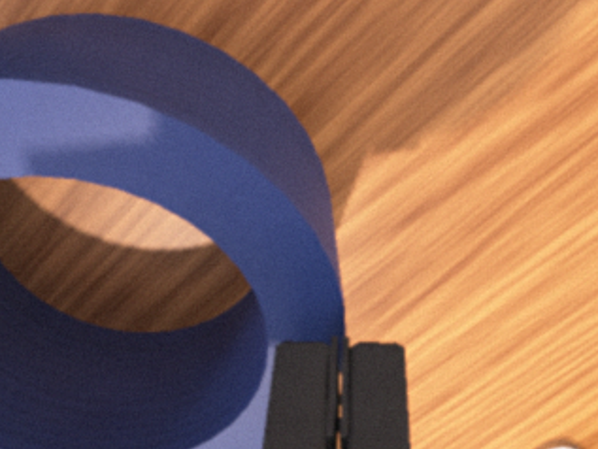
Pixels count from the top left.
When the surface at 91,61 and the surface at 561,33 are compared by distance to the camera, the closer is the surface at 91,61.
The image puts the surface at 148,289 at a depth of 0.174 metres.
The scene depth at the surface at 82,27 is 0.124 metres.
